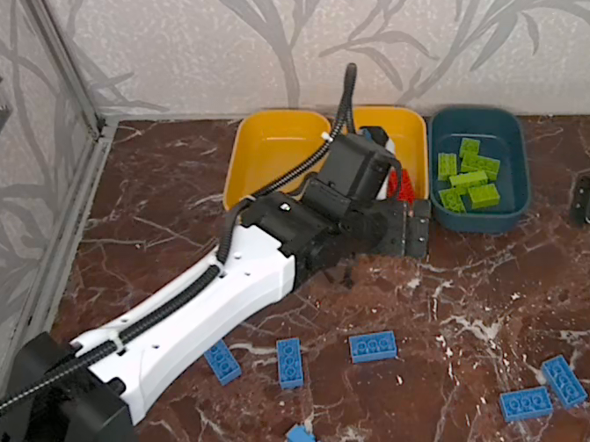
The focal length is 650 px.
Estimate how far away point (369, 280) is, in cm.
101.4
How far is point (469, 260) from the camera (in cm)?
103.5
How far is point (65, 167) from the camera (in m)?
1.19
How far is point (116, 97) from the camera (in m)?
1.23
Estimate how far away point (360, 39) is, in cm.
114.1
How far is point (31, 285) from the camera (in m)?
1.06
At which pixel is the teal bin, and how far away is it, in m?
(498, 220), 1.077 m
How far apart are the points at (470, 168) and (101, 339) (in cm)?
76.6
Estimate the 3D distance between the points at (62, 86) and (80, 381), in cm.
82.5
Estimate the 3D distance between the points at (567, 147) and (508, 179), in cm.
15.8
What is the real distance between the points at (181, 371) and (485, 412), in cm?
50.8
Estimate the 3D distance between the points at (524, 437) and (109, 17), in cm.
92.4
